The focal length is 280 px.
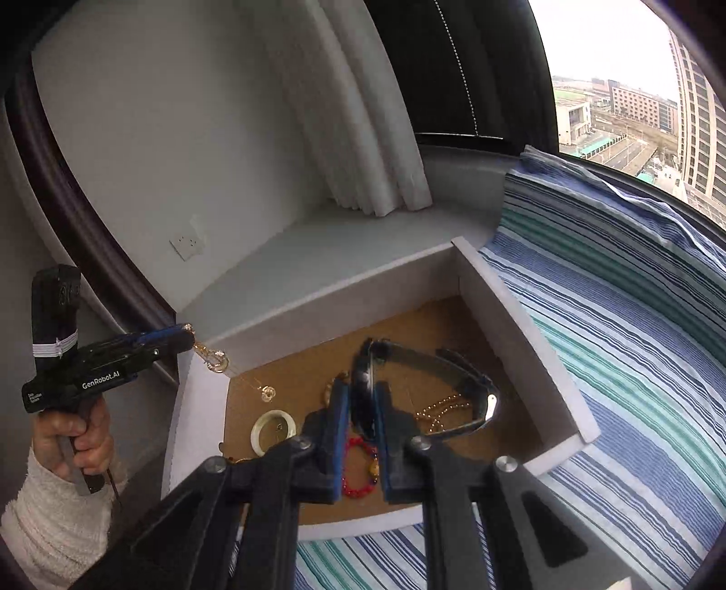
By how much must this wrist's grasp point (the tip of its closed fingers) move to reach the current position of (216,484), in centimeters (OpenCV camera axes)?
(-3.9, 0.9, -7.3)

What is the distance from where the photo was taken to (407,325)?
0.430 m

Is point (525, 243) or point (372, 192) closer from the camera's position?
point (525, 243)

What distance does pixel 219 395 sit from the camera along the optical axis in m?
0.447

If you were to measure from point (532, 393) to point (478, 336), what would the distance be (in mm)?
133

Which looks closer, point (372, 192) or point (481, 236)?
point (481, 236)

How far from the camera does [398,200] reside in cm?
68.1

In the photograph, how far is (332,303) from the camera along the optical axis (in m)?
0.406

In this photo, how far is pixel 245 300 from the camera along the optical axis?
67.1cm

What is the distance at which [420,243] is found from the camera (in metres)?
0.567

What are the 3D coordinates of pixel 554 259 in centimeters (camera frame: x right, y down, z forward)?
(35.0, -9.5, 40.6)

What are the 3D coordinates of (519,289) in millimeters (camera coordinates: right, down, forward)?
(261, -38, 400)

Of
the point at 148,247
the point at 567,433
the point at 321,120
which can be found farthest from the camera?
the point at 148,247

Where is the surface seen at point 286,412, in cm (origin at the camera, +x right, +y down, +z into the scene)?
(-11.0, 15.0, 39.1)

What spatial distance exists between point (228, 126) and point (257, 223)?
335mm

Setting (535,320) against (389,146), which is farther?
(389,146)

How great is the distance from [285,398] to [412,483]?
38.4 centimetres

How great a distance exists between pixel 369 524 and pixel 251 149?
903mm

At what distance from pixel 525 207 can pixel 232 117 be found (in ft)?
2.625

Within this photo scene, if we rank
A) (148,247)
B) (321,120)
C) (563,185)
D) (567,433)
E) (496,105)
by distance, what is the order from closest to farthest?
(567,433) → (563,185) → (496,105) → (321,120) → (148,247)

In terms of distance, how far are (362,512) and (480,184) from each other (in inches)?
24.25

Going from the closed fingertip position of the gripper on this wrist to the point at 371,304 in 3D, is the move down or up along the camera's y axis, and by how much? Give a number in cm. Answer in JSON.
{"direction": "up", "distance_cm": 4.9}

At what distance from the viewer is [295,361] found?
1.516 ft

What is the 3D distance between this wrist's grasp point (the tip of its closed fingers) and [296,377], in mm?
331

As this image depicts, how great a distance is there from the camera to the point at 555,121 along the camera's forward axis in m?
0.360

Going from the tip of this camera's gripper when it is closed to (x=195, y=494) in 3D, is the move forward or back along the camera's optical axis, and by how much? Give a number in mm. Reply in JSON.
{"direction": "back", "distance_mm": 77}

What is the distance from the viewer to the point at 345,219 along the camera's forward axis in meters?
0.759
